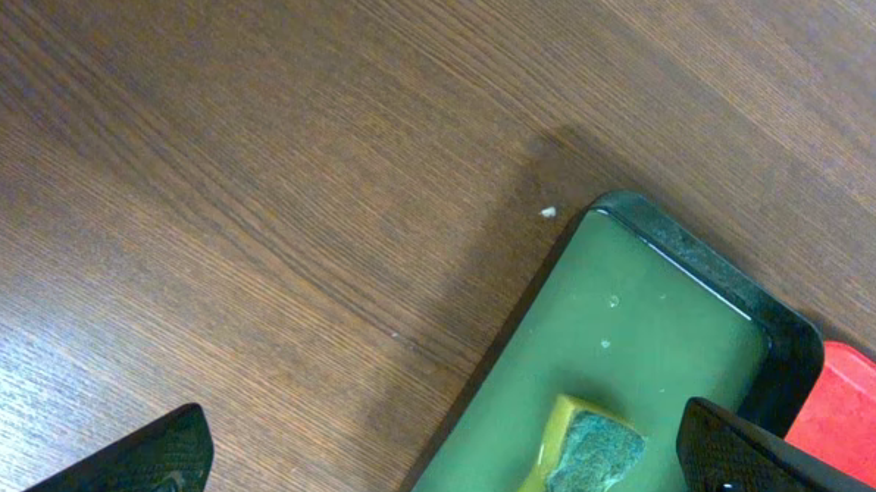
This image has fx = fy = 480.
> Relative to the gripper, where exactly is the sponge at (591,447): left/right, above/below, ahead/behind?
Right 88 millimeters / down 158 millimeters / forward 140 millimeters
